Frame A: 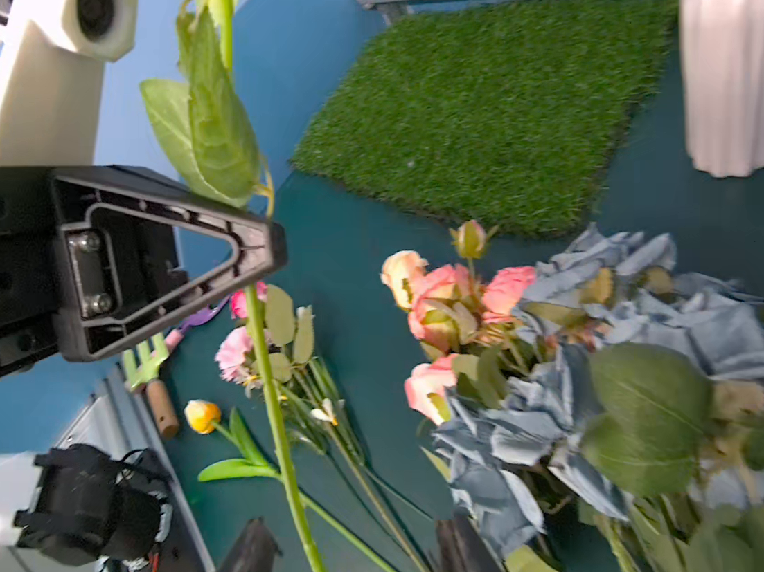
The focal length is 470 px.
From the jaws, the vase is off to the right as seen in the photo.
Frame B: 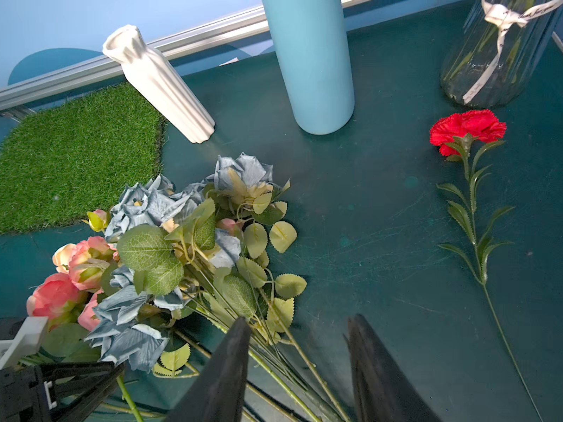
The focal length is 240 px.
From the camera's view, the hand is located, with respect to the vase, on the right.
